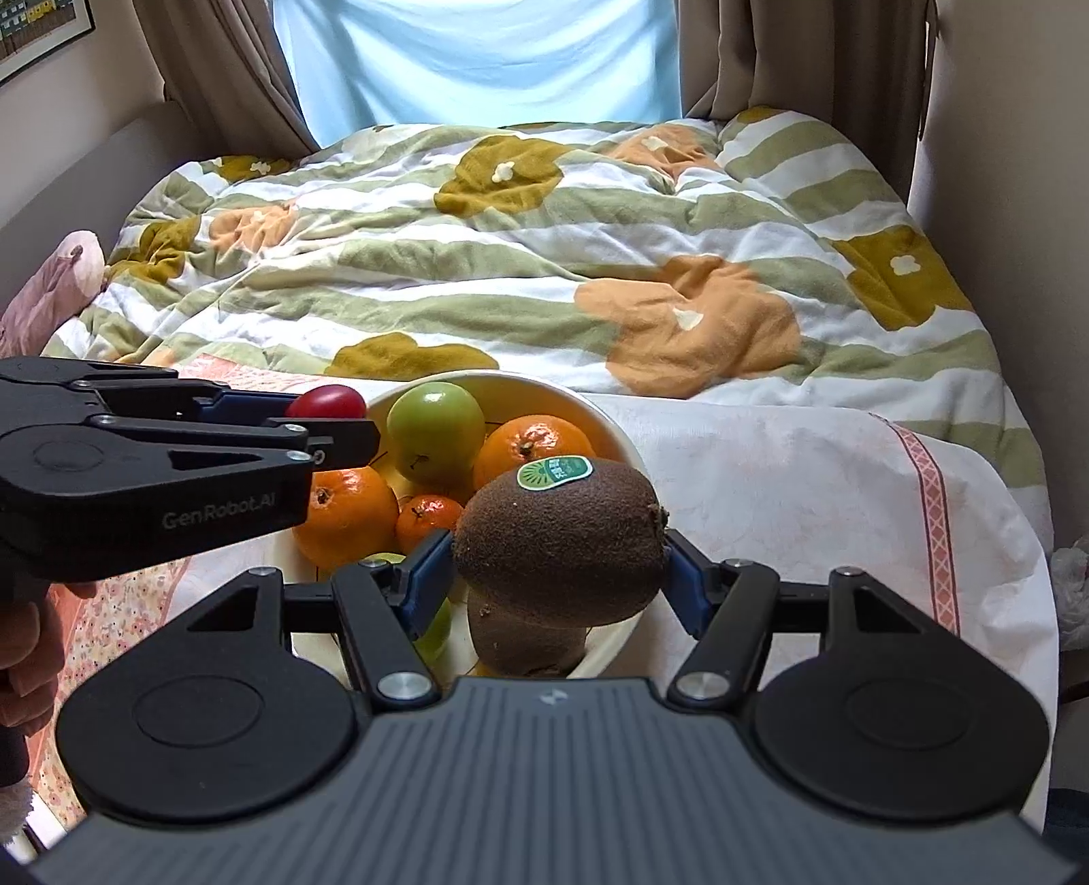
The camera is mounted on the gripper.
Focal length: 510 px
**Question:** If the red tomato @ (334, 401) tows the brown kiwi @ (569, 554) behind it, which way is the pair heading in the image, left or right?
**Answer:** Left.

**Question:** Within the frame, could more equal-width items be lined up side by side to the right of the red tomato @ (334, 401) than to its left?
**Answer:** Yes.

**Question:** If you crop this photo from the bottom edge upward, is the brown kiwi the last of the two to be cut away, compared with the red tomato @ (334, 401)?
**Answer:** No.

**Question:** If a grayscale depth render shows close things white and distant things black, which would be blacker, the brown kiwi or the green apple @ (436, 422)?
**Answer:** The green apple.

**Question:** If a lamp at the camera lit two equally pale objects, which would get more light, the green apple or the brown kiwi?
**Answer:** The brown kiwi.

